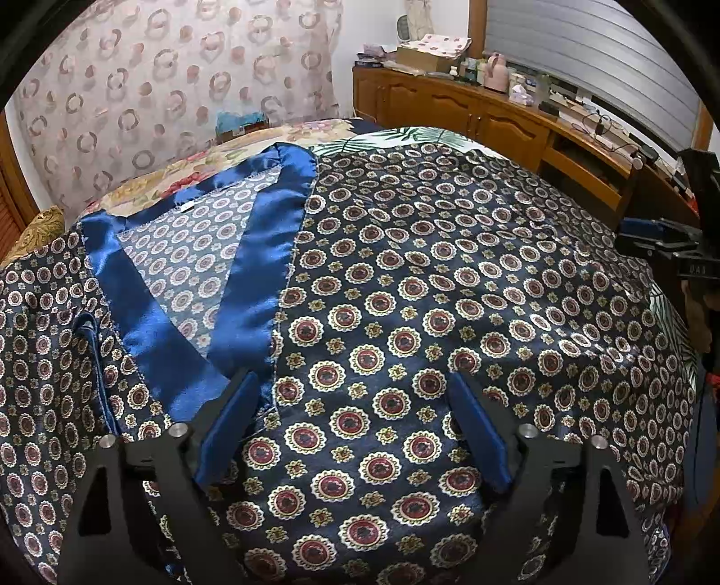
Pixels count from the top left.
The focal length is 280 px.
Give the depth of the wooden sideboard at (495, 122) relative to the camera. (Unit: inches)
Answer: Somewhere near 37.7 inches.
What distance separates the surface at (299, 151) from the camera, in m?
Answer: Looks like 0.249 meters.
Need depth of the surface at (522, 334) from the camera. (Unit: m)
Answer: 0.129 meters from the camera.
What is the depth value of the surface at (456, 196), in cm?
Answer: Depth: 21.1 centimeters.
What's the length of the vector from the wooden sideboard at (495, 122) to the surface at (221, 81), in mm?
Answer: 1588 millimeters or so.
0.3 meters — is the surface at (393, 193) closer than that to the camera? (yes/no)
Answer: Yes
